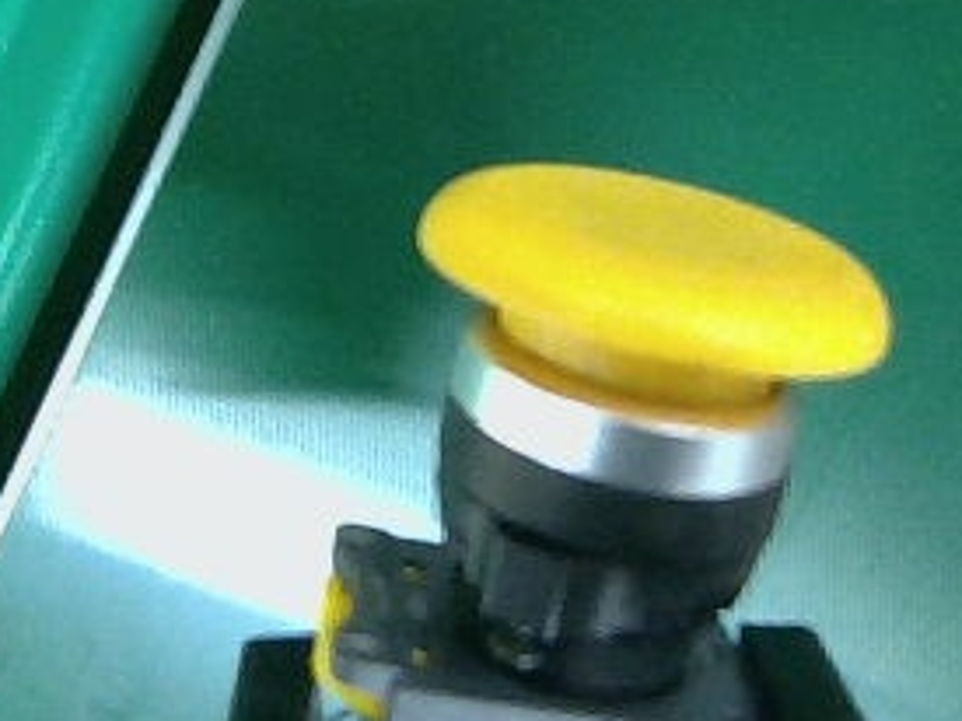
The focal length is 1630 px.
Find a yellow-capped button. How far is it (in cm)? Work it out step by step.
Location: (666, 292)
Edge pixels: (422, 232), (887, 349)
Apparent size = sqrt((887 - 422)**2 + (349 - 232)**2) = 479 px
Actual size ~ 4.1 cm
Distance from the camera = focal length * actual size / apparent size = 1630 * 4.1 / 479 = 14.0 cm
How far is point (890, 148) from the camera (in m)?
0.20
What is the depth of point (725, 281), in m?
0.13
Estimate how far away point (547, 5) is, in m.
0.20
